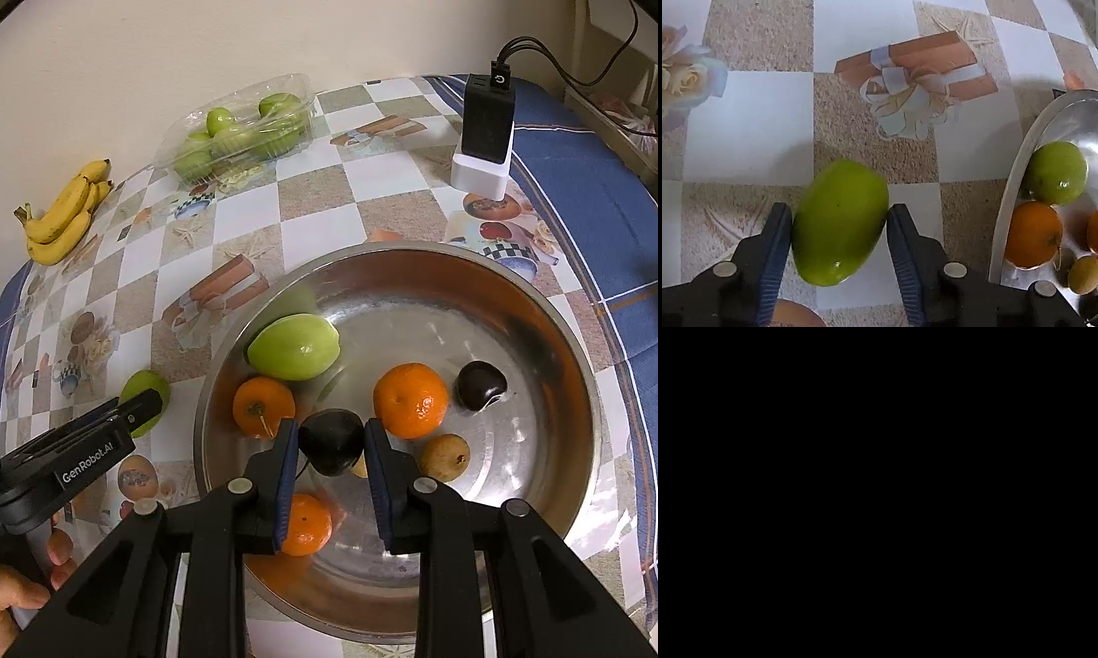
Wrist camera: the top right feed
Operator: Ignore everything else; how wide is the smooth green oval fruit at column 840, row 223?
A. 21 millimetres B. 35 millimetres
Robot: B
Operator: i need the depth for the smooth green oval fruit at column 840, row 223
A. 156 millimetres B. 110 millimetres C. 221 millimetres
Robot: B
